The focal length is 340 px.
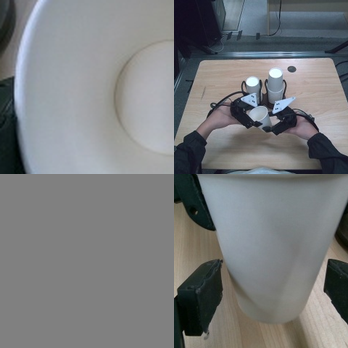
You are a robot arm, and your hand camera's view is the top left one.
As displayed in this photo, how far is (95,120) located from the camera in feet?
0.363

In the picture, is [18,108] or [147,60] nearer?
[18,108]

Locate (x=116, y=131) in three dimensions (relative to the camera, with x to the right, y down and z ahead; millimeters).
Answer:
(11, 16, 121)

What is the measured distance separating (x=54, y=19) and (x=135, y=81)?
50 millimetres

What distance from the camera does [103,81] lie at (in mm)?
118

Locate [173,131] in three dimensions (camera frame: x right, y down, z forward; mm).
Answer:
(32, 17, 125)

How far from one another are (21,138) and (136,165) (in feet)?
0.139

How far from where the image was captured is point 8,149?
3.23 inches

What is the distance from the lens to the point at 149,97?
12.7 cm

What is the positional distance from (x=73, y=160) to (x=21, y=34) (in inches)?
5.85

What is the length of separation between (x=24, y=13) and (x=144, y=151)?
0.144 meters

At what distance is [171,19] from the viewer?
110 mm

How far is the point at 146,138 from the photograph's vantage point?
128 mm

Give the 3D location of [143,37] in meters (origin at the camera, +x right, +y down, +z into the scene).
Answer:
(0.020, -0.017, 0.118)

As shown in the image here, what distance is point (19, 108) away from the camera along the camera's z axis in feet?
0.278

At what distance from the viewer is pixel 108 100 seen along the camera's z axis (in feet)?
0.406

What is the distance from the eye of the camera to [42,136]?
8.8 centimetres

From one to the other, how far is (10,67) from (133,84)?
11.2 cm
